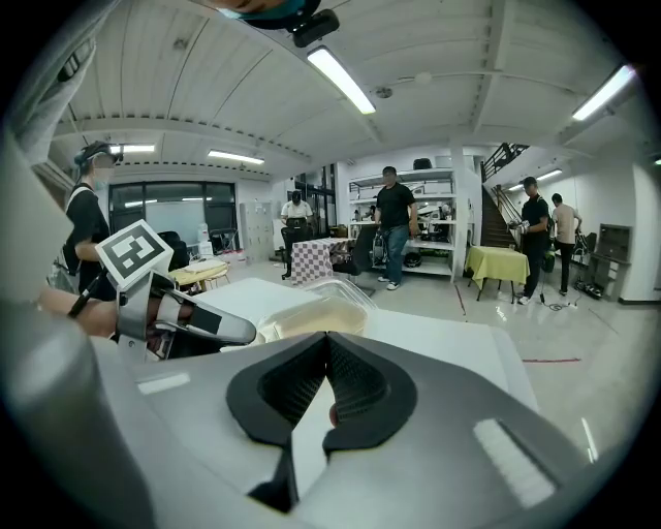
How far away from the viewer does pixel (457, 285) sit?
[a] 3.28 m
[b] 4.89 m
[c] 2.20 m
[d] 1.47 m
Answer: c
does pixel (419, 220) sit closer to the lens than pixel (351, 203) does
[a] No
[b] Yes
Answer: b
From where this photo was taken, how far away is pixel (388, 135)?
[a] 5.94 m
[b] 1.35 m
[c] 12.46 m
[d] 2.83 m
Answer: d
Tell me the distance from the viewpoint to pixel (232, 166).
[a] 6.42 m
[b] 2.20 m
[c] 3.76 m
Answer: c
Need to know the nearer one: pixel (292, 151) or pixel (283, 127).
[a] pixel (292, 151)
[b] pixel (283, 127)
Answer: b
